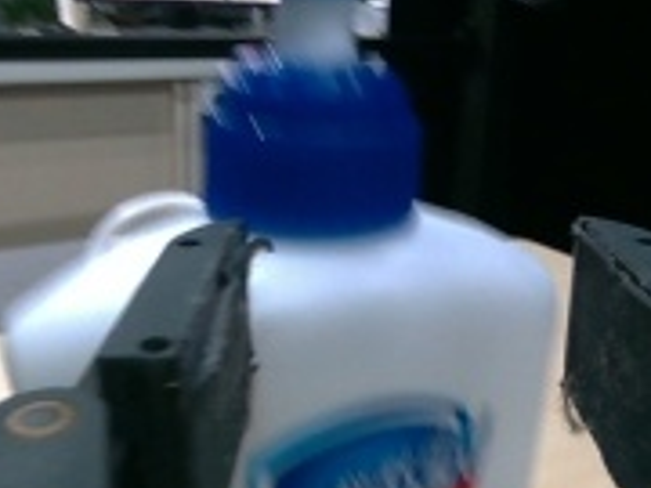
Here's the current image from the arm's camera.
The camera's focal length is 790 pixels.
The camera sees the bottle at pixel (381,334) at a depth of 0.127 metres.
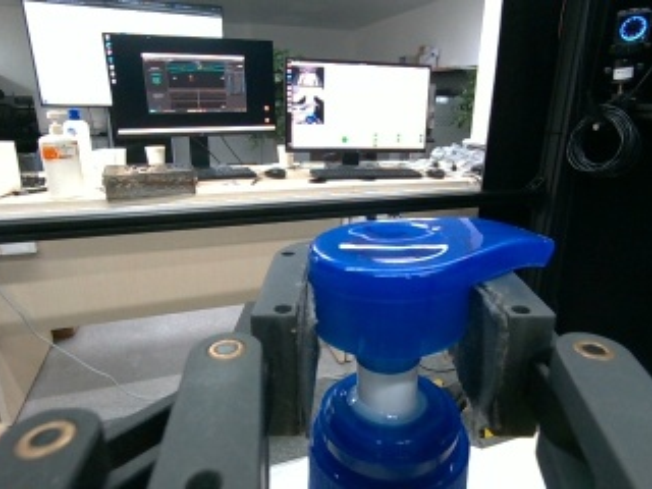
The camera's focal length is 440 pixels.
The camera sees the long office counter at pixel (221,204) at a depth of 0.998 metres.
